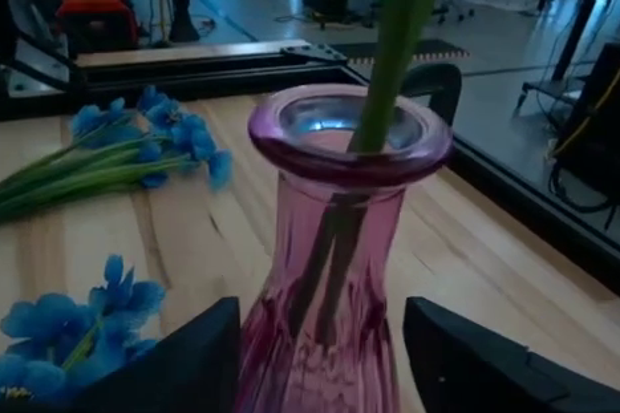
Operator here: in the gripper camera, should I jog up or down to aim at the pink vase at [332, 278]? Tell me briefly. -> Up, in its own frame.
